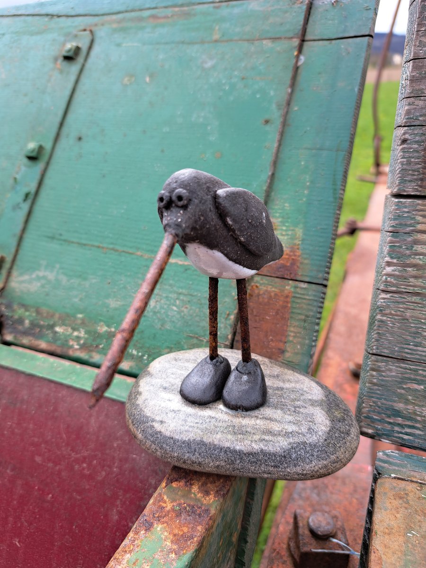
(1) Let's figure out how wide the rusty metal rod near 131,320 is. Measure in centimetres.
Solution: 0.6 cm
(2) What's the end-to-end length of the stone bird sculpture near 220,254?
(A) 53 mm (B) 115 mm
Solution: (B) 115 mm
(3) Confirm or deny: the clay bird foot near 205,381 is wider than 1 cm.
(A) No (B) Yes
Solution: (B) Yes
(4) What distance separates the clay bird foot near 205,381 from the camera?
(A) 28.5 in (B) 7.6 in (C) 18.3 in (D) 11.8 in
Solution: (D) 11.8 in
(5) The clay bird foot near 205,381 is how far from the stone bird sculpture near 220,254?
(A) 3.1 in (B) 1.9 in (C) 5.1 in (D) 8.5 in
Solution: (A) 3.1 in
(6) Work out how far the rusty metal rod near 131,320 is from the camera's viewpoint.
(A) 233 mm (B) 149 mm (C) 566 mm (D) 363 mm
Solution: (A) 233 mm
